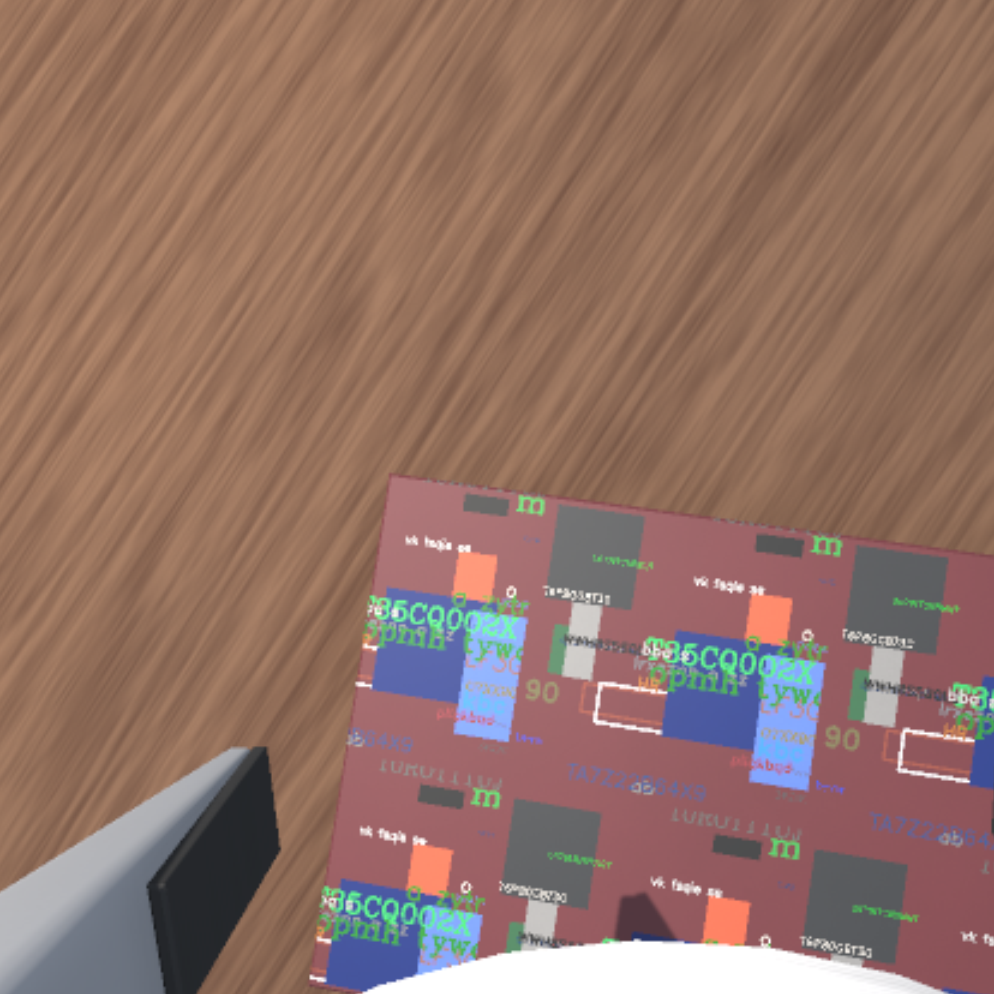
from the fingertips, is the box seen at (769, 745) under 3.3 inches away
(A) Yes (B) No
(B) No
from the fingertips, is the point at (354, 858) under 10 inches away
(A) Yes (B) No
(A) Yes
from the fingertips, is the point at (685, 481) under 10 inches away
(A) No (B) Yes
(B) Yes
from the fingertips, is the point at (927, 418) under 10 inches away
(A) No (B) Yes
(B) Yes
